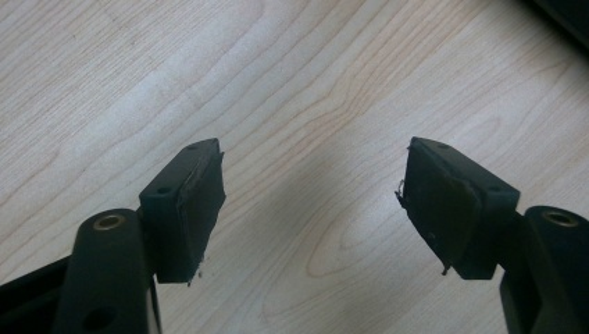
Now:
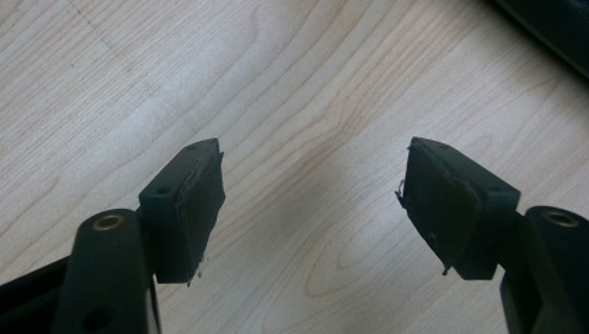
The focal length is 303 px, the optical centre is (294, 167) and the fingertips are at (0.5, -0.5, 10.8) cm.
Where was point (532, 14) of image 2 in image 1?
out of view
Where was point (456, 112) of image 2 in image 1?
[464, 93]
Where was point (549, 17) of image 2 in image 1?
out of view
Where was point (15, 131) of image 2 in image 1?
[15, 102]
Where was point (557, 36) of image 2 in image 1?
[572, 15]
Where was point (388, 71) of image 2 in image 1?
[395, 50]
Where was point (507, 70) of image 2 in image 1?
[518, 51]
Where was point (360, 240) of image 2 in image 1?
[364, 220]
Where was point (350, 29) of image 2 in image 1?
[358, 7]
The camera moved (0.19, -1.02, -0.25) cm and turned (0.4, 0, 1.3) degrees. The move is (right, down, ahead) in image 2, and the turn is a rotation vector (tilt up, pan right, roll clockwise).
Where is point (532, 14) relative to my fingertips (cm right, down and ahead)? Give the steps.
Match in image 1: out of view, so can't triangulate
Estimated depth ≈ 14.4 cm
Right of the camera ≈ 11.5 cm
Down from the camera ≈ -7.3 cm
Offset = (right, down, depth) − fingertips = (11.5, -7.3, 14.4) − (0.5, -0.5, 10.8) = (11.0, -6.8, 3.6) cm
Is that point where the fingertips would close? no
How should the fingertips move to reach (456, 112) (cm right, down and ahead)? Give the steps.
Match in image 1: (464, 93)
Lens distortion: small
With the camera's turn undone = (464, 93) rotated by (-0.4, 0, -1.3) degrees = (462, 91)
Parallax in y = 91 − 112 = -21 px
Pixels from centre = 91 − 167 = -76 px
Depth = (focal length × move down − pixels from centre × move ahead) ÷ parallax = (303 × (-1.02) − (-76) × (-0.25)) ÷ (-21) = (-309.06 − 19) ÷ (-21) = -328.06 ÷ (-21) = 15.6 cm
Right of the camera = (x − centre x) × depth ÷ focal length = (456 − 294) × 15.6 ÷ 303 = 8.3 cm
Down from the camera = (y − centre y) × depth ÷ focal length = (112 − 167) × 15.6 ÷ 303 = -2.8 cm
Offset = (right, down, depth) − fingertips = (8.3, -2.8, 15.6) − (0.5, -0.5, 10.8) = (7.8, -2.3, 4.8) cm
Is that point where the fingertips would close? no
